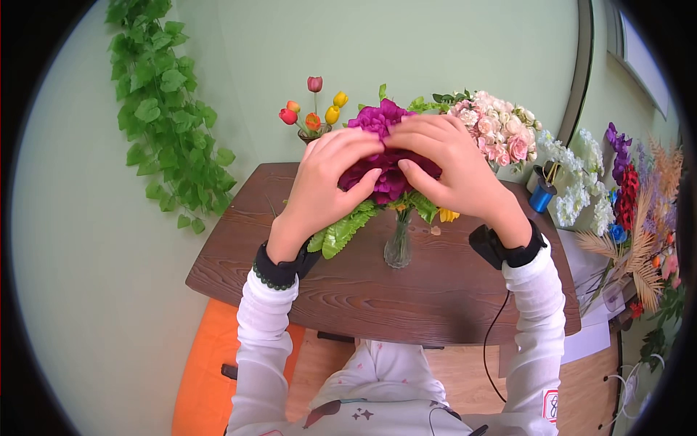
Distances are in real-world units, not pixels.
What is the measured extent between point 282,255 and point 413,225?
42.9 cm

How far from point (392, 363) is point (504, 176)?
759 millimetres

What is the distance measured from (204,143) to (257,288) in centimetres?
62.9

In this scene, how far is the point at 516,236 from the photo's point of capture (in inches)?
7.41

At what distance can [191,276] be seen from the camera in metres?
0.54

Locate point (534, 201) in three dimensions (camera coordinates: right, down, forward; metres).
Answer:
(0.664, -0.097, 0.611)

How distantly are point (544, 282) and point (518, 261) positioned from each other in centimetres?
5.3

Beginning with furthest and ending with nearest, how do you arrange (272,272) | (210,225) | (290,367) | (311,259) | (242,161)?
(290,367) → (242,161) → (210,225) → (311,259) → (272,272)

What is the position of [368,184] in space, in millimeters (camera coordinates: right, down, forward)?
(16, -47, 234)

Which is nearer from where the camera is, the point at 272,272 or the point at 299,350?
the point at 272,272

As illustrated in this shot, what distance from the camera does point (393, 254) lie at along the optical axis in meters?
0.50

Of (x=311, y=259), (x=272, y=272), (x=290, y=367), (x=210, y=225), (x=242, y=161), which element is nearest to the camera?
(x=272, y=272)

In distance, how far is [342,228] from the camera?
0.876 ft

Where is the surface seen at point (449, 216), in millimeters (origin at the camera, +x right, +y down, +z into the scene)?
(134, -17, 289)

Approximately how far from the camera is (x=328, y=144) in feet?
0.73

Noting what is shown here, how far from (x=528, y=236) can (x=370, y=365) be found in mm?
548

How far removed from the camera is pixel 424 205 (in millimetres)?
239

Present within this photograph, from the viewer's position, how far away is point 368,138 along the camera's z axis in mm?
232

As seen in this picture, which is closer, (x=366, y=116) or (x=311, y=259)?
(x=366, y=116)

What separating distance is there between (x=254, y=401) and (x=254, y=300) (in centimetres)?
13.9

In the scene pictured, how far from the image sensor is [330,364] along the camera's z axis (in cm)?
104.8

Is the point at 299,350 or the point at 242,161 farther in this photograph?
the point at 299,350

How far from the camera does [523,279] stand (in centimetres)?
20.4
